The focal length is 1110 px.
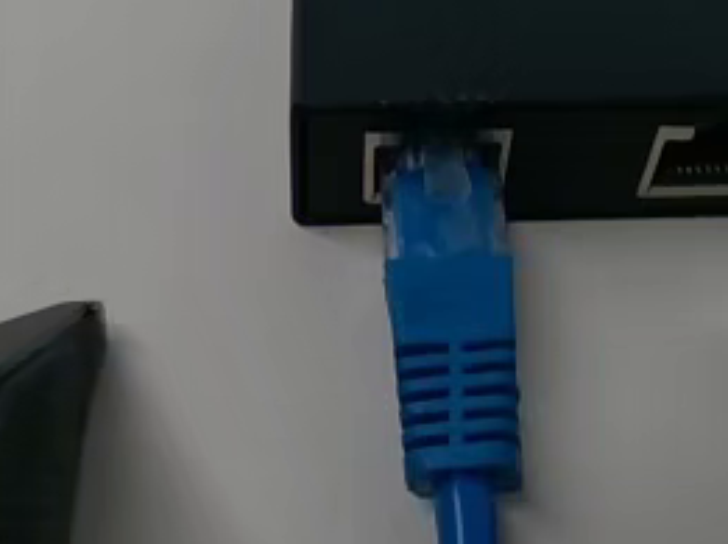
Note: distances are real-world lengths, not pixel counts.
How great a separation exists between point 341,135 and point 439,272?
0.015 m

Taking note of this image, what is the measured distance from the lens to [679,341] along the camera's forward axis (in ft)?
0.343

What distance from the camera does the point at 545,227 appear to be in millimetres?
112

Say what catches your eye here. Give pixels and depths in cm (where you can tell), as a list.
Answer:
- plugged blue Ethernet cable [461,405]
- black box [573,9]: 10.3 cm

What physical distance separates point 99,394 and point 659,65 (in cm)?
5.8

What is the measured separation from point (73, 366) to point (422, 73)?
0.129 feet

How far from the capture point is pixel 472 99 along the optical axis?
0.317 ft

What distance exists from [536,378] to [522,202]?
0.018 m

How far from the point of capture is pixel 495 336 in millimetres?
93

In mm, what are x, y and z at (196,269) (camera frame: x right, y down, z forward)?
(-16, 0, 108)

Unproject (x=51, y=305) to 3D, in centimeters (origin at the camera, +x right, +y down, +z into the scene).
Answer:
(-3.0, 0.3, 10.5)

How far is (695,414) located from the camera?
100 millimetres

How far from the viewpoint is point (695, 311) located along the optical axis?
107 mm

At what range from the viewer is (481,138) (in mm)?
101

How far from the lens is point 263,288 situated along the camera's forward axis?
0.107 metres
